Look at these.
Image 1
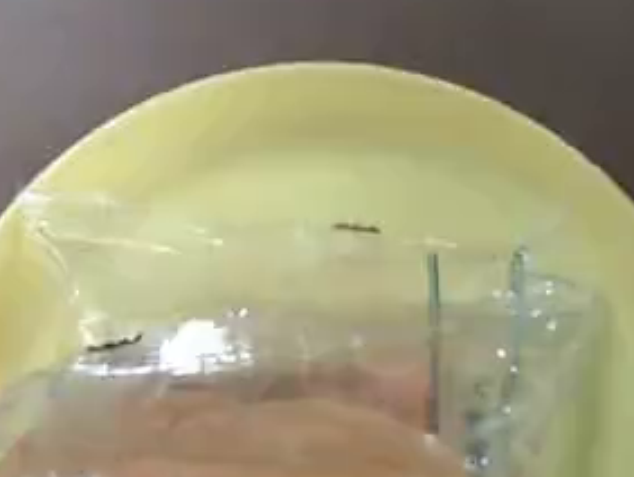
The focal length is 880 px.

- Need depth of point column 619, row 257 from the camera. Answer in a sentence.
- It's about 19.9 cm away.
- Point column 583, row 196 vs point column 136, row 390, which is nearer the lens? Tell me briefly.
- Point column 136, row 390.
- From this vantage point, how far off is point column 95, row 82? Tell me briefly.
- Roughly 22.9 cm from the viewpoint.
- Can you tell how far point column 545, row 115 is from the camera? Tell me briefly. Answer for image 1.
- Estimated at 22.1 cm.
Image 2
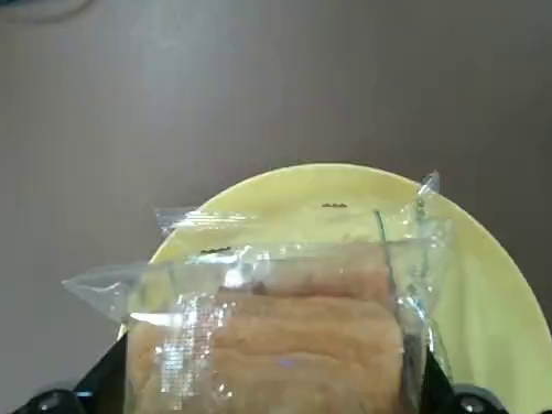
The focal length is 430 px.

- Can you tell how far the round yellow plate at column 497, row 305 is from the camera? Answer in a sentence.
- Its depth is about 17.7 cm.
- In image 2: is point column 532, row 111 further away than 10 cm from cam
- yes
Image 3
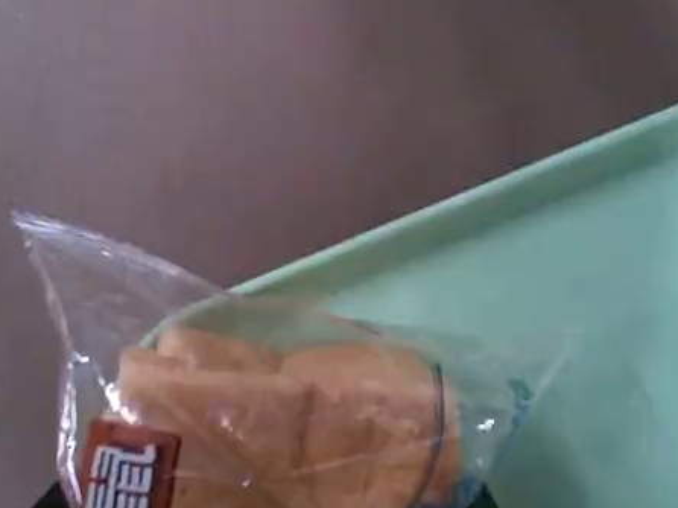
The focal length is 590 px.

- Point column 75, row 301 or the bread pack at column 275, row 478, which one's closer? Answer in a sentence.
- The bread pack at column 275, row 478 is nearer.
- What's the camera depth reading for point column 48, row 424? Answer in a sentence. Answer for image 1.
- The depth is 13.1 cm.
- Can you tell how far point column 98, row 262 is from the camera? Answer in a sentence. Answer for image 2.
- I'd estimate 22.7 cm.
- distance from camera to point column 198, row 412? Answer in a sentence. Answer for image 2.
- I'd say 10.7 cm.
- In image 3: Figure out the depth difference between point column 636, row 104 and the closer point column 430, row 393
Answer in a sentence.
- Point column 636, row 104 is farther by 3.9 cm.
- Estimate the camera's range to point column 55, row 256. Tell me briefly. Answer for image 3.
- 16.9 cm from the camera.
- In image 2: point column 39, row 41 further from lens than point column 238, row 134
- yes
